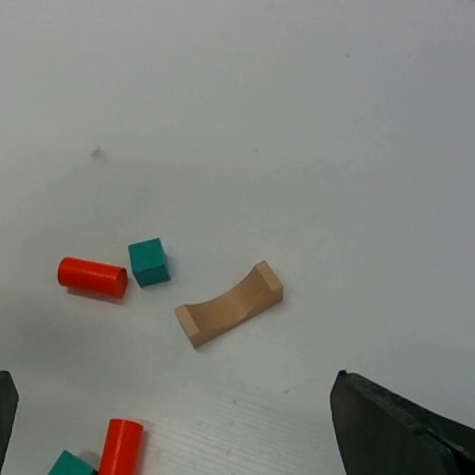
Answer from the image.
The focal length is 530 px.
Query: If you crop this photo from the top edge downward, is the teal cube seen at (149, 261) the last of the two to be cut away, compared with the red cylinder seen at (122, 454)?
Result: no
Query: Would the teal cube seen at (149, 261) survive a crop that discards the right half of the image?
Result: yes
